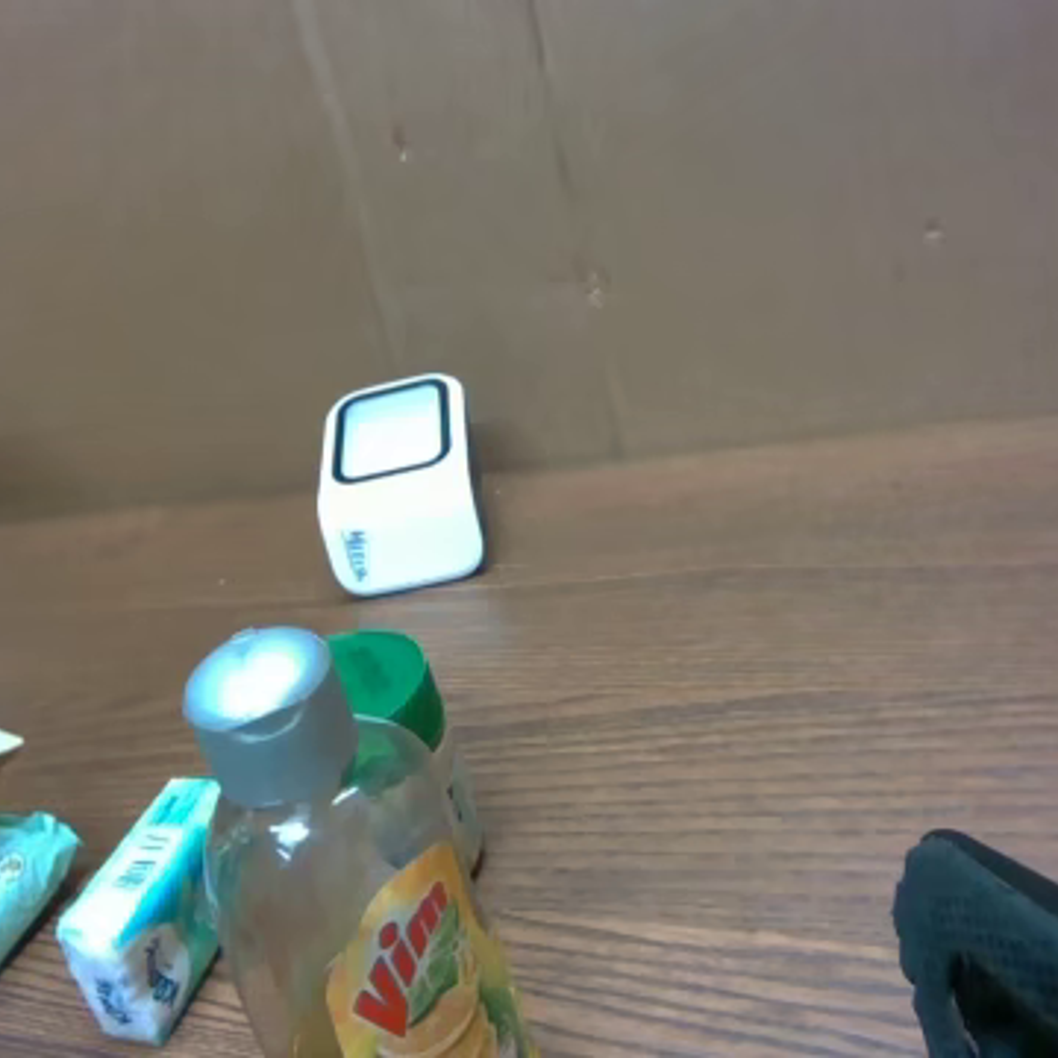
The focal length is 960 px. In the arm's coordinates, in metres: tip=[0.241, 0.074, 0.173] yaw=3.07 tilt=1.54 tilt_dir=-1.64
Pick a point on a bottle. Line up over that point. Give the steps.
Bottle: at (371, 974)
Going straight down, the gripper lands: below the picture
Error right in the picture ~ -0.040 m
Error up in the picture ~ 0.066 m
Picture right, in the arm's axes = (cos(yaw), sin(yaw)) = (cos(3.07), sin(3.07)) = (-0.997, 0.072)
Picture up, in the arm's axes = (-sin(yaw), cos(yaw)) = (-0.072, -0.997)
Move = error right * picture right + error up * picture up = -0.040 * (-0.997, 0.072) + 0.066 * (-0.072, -0.997) = (0.035, -0.069) m
Target = tip + move = (0.241, 0.074) + (0.035, -0.069) = (0.276, 0.005) m
Length of the move = sqrt(0.035**2 + (-0.069)**2) = 0.077 m
Lined up already (within 0.02 m)? 0.077 >= 0.02, so no
